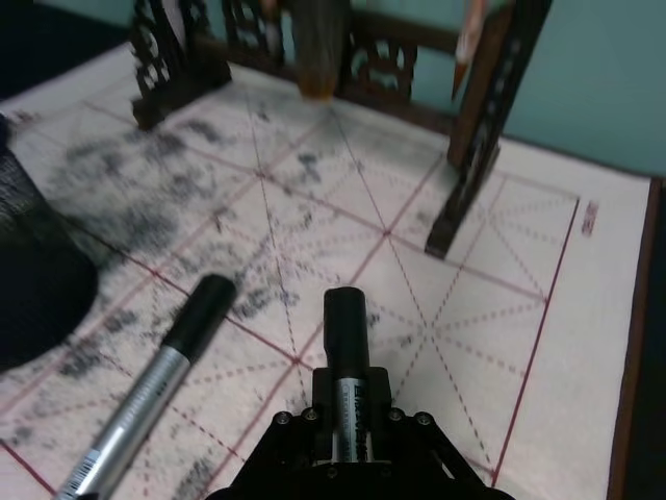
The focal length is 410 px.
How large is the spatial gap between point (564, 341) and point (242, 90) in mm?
297

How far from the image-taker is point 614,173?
27.6 centimetres

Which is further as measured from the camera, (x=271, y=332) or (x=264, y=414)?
(x=271, y=332)

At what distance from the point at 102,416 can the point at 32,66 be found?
350mm

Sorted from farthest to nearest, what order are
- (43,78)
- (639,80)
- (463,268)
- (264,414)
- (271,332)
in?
(43,78) > (639,80) > (463,268) > (271,332) > (264,414)

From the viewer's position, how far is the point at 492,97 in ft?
0.66

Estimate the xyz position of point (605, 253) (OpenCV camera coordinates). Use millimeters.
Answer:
(156, 1, 233)

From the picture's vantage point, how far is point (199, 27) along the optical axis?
0.980ft

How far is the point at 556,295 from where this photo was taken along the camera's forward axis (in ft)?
0.71

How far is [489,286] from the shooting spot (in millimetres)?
220

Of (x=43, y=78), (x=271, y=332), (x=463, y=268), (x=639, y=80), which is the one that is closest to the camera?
(x=271, y=332)

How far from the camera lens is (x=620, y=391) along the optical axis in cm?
18.4

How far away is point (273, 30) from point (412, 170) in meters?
0.13

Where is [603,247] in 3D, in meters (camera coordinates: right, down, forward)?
(0.156, -0.002, 0.235)

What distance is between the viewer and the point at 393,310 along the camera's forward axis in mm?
212

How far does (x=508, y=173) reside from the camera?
0.910 feet

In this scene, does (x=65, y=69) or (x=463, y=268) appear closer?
(x=463, y=268)

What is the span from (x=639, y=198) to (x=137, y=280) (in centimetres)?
31.0

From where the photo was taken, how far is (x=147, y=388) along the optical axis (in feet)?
0.57

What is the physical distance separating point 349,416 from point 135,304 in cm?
13.1

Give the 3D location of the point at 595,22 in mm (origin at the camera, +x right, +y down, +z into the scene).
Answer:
(169, -148, 261)

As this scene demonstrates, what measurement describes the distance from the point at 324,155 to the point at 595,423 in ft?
0.72

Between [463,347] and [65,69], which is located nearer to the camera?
[463,347]
